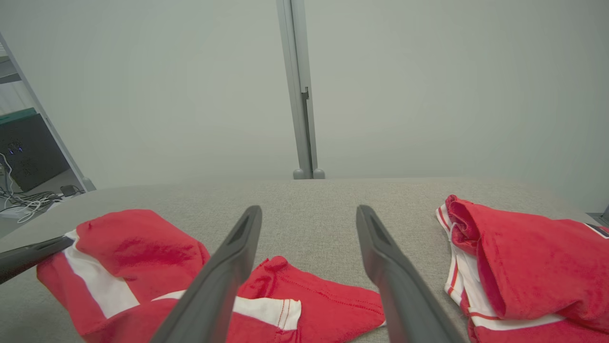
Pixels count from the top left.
Q1. Need depth of pixel (x=151, y=151) from the camera.
A1. 90.5 centimetres

Q2. Need depth of pixel (x=93, y=226) from the camera.
A2. 24.0 centimetres

Q3. Need depth of pixel (x=179, y=204) from the camera.
A3. 44.9 centimetres

Q4. Need depth of pixel (x=97, y=239) from the camera.
A4. 23.0 centimetres

Q5. Need depth of pixel (x=61, y=288) from the camera.
A5. 20.6 centimetres

Q6. Need depth of pixel (x=457, y=80) from the camera.
A6. 61.2 centimetres

Q7. depth from camera for pixel (x=320, y=289)
A7. 23.3 centimetres

